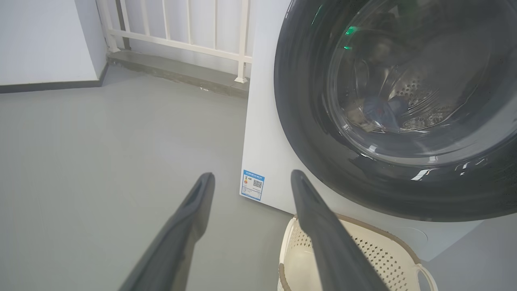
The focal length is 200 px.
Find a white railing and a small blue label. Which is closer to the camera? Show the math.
White railing: pixel (189, 45), depth ≈ 114.3 cm
Small blue label: pixel (252, 184), depth ≈ 57.8 cm
Compare the depths: 57.8 < 114.3
Closer: small blue label
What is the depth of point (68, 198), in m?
0.554
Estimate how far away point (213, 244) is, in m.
0.498
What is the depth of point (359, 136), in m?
0.415
